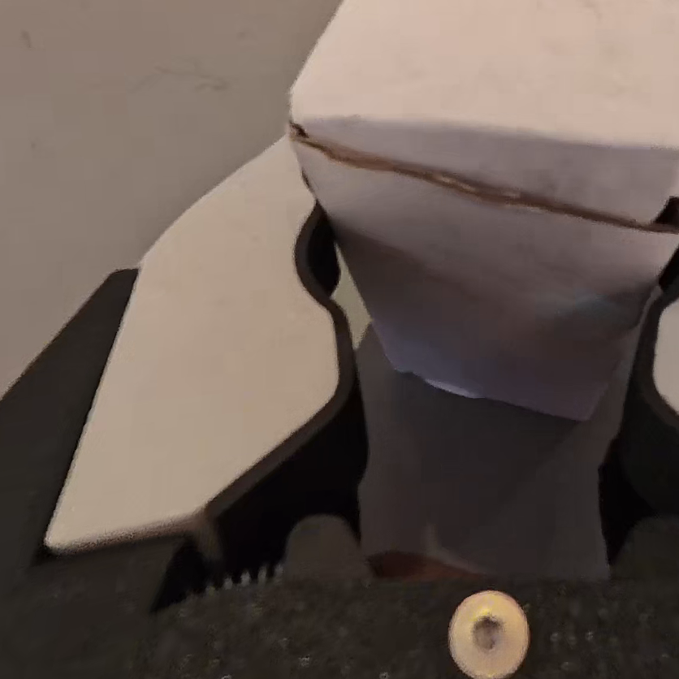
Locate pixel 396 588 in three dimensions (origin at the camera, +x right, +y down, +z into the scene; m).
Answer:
(0.006, 0.019, 0.058)

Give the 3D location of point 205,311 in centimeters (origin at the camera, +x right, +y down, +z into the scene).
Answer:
(-1.6, -0.5, 9.0)

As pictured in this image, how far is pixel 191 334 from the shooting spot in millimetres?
88

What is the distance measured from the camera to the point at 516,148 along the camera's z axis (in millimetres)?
73

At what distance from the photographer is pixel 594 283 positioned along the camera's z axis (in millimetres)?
93

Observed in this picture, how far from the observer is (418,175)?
0.083m

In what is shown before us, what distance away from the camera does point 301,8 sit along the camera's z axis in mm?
227

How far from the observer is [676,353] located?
7.2 centimetres

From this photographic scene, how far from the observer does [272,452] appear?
0.074m

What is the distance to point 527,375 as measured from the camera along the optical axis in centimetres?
13.7

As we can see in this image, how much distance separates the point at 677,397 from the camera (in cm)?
6.8
